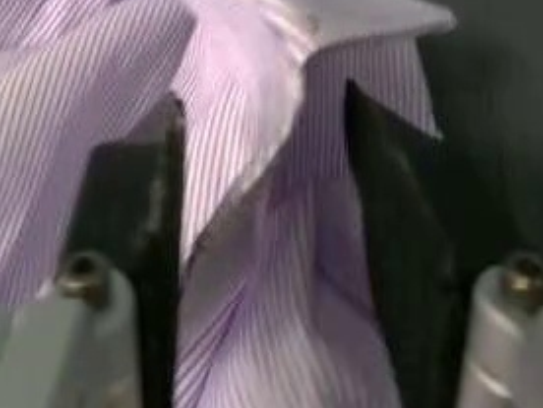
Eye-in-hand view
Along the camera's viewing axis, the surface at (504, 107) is 20cm out.
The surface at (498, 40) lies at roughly 20cm from the camera.
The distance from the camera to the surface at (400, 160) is 12cm.
